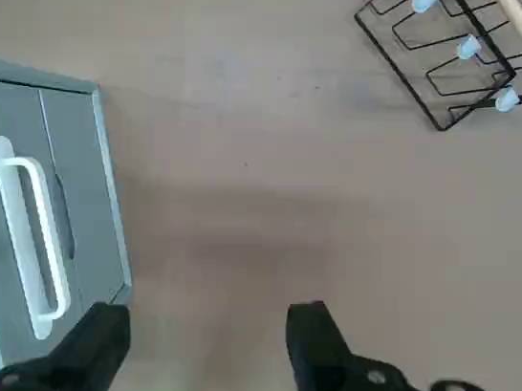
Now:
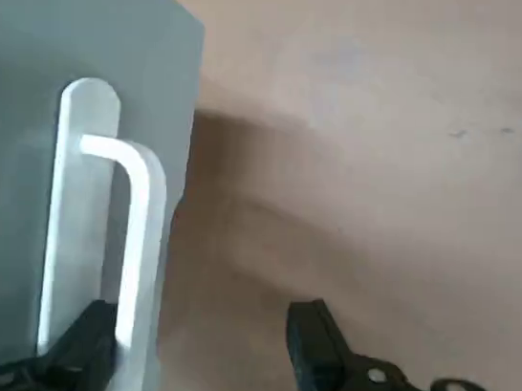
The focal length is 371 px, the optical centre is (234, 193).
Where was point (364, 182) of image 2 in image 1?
[253, 133]
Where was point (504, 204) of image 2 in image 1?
[324, 127]
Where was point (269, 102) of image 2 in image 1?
[185, 99]
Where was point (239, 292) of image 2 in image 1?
[198, 220]
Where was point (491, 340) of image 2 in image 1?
[336, 198]
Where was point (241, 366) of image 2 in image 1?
[212, 265]
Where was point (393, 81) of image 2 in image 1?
[254, 72]
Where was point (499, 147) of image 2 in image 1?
[315, 98]
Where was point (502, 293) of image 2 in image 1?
[334, 173]
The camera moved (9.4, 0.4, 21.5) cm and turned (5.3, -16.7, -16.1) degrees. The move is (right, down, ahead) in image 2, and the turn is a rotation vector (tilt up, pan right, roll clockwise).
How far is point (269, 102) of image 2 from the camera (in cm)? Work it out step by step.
In image 1: (185, 99)
Lens distortion: small
Without the rotation = (185, 99) rotated by (-5.3, 16.7, 16.1) degrees = (316, 139)
Disparity in x = 316 − 269 = 47 px
Pixels from centre = 316 − 234 = 82 px
Depth = (focal length × move right − pixels from centre × move ahead) / disparity = (371 × 9.4 − 82 × 21.5) / 47 = (3487.4 − 1763) / 47 = 1724.4 / 47 = 36.7 cm
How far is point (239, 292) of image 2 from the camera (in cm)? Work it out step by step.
In image 1: (198, 220)
Lens distortion: small
Without the rotation = (198, 220) rotated by (-5.3, 16.7, 16.1) degrees = (295, 259)
Disparity in x = 295 − 239 = 56 px
Pixels from centre = 295 − 234 = 61 px
Depth = (focal length × move right − pixels from centre × move ahead) / disparity = (371 × 9.4 − 61 × 21.5) / 56 = (3487.4 − 1311.5) / 56 = 2175.9 / 56 = 38.9 cm
